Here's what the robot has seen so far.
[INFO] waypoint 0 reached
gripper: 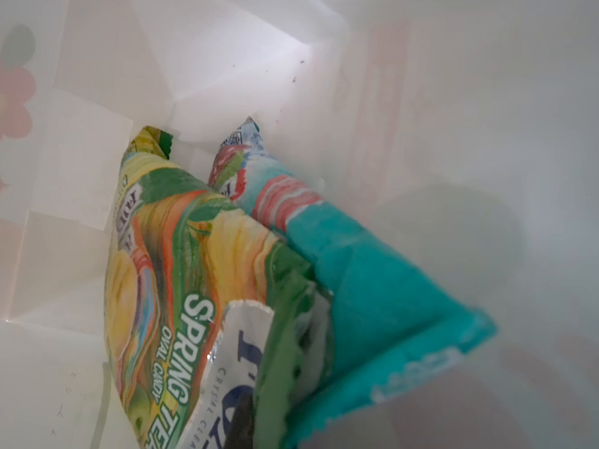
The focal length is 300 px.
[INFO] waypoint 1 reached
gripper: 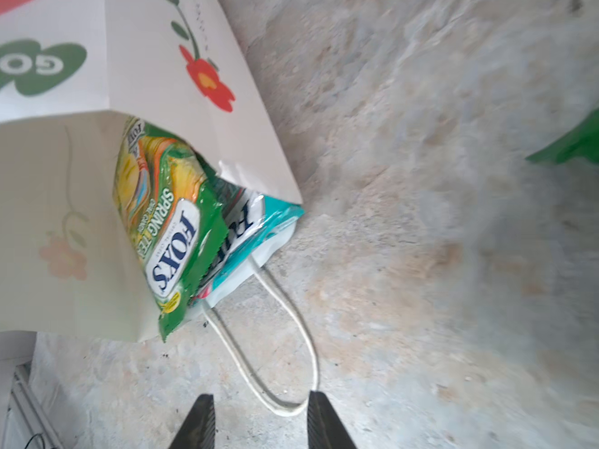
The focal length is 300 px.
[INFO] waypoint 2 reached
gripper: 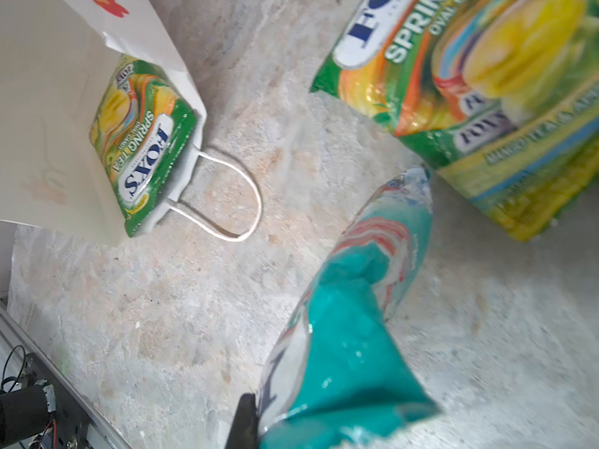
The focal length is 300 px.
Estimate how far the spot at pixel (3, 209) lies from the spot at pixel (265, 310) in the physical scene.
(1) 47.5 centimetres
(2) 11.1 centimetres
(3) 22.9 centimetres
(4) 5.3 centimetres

(3)

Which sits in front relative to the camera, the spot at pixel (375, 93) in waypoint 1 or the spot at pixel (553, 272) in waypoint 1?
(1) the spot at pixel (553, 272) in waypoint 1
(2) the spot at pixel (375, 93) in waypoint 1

(1)

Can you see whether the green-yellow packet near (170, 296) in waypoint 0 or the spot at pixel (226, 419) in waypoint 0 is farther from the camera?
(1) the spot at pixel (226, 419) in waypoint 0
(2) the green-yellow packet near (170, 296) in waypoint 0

(2)

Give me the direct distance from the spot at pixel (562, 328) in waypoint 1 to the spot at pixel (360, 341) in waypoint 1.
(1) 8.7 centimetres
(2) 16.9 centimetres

(1)

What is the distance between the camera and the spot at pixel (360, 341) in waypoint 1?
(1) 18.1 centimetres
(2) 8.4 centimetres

(1)

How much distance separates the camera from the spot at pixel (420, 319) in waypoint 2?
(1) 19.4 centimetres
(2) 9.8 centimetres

(1)

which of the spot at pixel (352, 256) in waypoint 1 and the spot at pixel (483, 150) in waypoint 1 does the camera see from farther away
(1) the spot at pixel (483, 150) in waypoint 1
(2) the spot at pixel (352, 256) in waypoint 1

(2)

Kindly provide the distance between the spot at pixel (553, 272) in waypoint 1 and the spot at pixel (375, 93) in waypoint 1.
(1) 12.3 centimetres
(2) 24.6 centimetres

(1)

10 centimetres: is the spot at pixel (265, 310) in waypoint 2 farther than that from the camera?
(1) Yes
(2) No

(1)

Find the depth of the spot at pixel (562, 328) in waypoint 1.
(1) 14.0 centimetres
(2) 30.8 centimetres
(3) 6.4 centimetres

(1)

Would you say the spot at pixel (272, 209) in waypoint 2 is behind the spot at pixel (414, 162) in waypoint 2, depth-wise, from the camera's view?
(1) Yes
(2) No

(1)

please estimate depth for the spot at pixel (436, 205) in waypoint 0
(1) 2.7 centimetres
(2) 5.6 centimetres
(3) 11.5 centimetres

(3)

